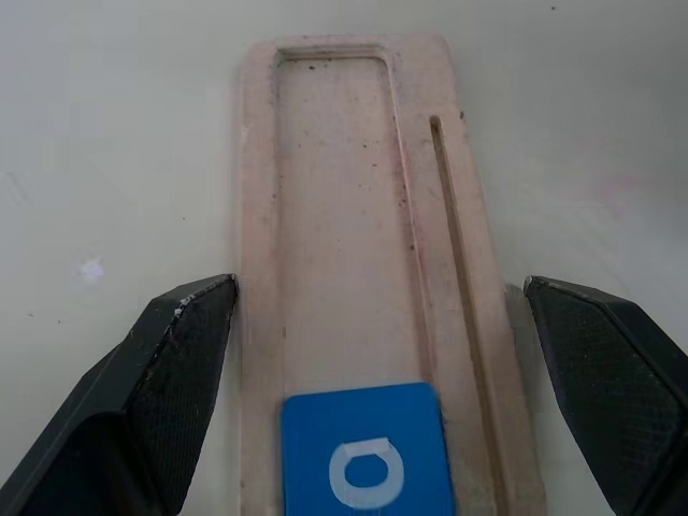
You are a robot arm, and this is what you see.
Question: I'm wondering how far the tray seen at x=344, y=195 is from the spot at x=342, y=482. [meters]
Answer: Around 0.07 m.

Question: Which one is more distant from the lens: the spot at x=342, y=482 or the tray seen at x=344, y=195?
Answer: It's the tray seen at x=344, y=195.

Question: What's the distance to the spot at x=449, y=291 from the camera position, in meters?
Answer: I'd estimate 0.10 m.

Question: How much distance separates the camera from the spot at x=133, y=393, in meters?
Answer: Roughly 0.06 m from the viewpoint.

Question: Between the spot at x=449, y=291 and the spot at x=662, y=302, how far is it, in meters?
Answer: That's roughly 0.06 m.

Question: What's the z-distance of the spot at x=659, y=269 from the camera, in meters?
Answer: It's about 0.11 m away.

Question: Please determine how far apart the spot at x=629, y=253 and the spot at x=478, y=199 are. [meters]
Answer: Close to 0.04 m.

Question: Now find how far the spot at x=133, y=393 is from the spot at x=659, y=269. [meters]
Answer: Around 0.12 m, point to point.

